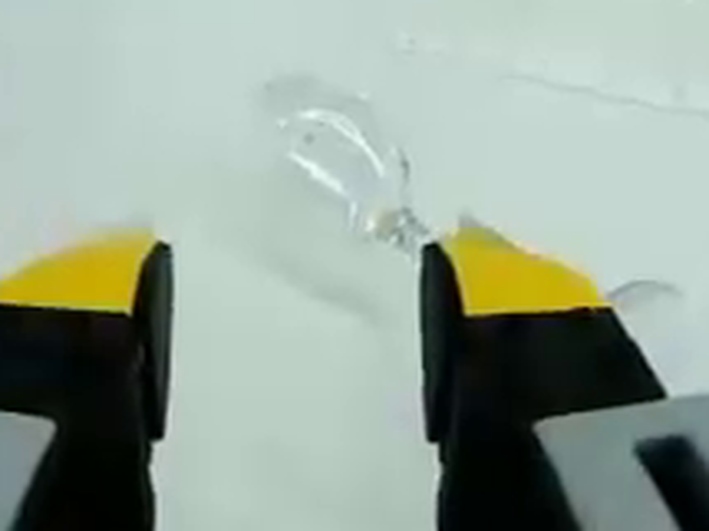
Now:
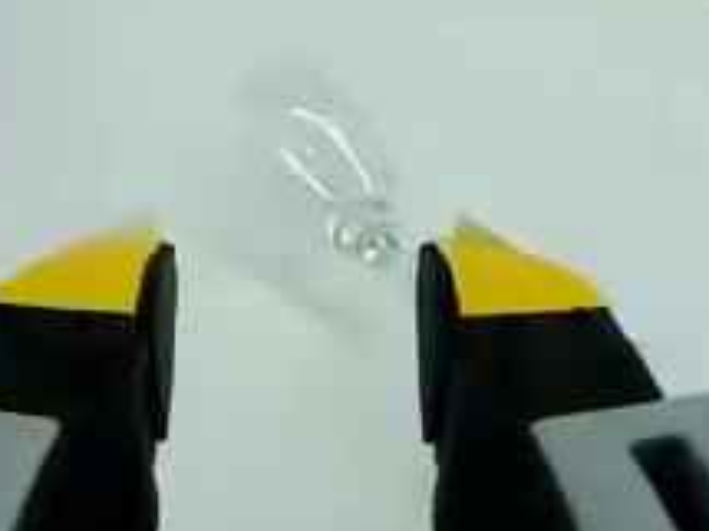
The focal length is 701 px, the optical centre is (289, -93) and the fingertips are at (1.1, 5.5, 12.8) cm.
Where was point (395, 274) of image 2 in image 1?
[409, 264]
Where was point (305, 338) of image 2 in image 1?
[317, 325]
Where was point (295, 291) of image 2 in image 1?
[309, 280]
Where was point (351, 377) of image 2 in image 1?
[366, 362]
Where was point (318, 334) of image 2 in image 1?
[331, 321]
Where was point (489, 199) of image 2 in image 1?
[493, 200]
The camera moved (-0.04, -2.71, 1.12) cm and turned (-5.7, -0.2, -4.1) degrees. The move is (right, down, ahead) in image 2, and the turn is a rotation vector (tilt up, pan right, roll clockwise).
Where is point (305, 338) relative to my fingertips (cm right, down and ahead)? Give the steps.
Match in image 1: (317, 325)
Lens distortion: too large to triangulate
Depth ≈ 20.2 cm
Right of the camera ≈ 0.5 cm
Down from the camera ≈ 14.4 cm
From the fingertips = (right, down, depth) - fingertips = (0.5, 14.4, 20.2) - (1.1, 5.5, 12.8) = (-0.6, 8.9, 7.4) cm
Between the fingers? no
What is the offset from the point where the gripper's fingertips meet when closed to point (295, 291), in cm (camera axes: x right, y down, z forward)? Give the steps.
Match in image 1: (309, 280)
Lens distortion: noticeable, but triangulation still works here
Without the rotation = (309, 280) rotated by (5.7, 0.2, 4.1) degrees = (287, 195)
Disparity in y = 195 - 291 = -96 px
Pixels from centre = 195 - (-93) = 288 px
Depth = (focal length · move down - pixels from centre · move ahead) / disparity = (701 · (-2.71) - 288 · 1.12) / (-96) = (-1899.71 - 322.56) / (-96) = -2222.27 / (-96) = 23.1 cm
Right of the camera ≈ 0.2 cm
Down from the camera ≈ 14.2 cm
From the fingertips = (right, down, depth) - fingertips = (0.2, 14.2, 23.1) - (1.1, 5.5, 12.8) = (-0.9, 8.7, 10.3) cm
Between the fingers? no
